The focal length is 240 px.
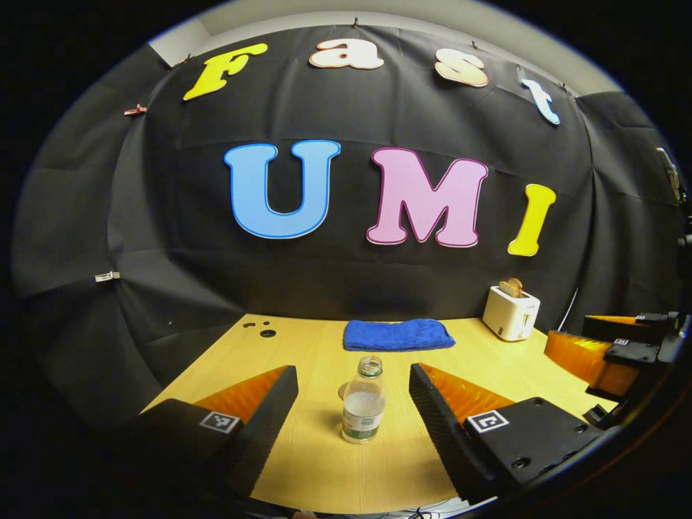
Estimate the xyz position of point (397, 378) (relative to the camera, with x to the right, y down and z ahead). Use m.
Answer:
(0.122, 0.324, 0.477)

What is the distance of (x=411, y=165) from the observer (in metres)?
0.568

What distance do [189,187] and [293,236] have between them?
0.400 metres

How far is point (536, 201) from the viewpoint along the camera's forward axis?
56.2 centimetres

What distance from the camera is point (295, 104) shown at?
0.523m

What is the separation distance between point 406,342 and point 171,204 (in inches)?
34.98

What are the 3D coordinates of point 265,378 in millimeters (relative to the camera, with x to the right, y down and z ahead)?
(-53, 86, 124)

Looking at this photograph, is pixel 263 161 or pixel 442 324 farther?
pixel 442 324

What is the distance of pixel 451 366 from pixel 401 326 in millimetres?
228

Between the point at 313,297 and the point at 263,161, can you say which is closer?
the point at 263,161

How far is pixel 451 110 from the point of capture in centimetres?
52.2

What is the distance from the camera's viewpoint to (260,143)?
0.551 metres

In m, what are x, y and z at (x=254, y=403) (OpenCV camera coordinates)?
(-0.050, 0.087, 0.094)

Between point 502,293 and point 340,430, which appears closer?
point 340,430

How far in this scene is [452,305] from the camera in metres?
0.715

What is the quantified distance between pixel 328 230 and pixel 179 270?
54.6cm

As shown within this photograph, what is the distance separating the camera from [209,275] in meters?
0.672

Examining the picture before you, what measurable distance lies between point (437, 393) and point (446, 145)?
0.694 metres

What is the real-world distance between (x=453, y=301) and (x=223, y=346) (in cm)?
75.6

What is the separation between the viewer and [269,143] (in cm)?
55.3

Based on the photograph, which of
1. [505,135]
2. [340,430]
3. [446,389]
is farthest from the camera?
[505,135]

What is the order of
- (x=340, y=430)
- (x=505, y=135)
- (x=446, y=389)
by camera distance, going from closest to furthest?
(x=446, y=389) < (x=340, y=430) < (x=505, y=135)

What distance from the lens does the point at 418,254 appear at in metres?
0.656
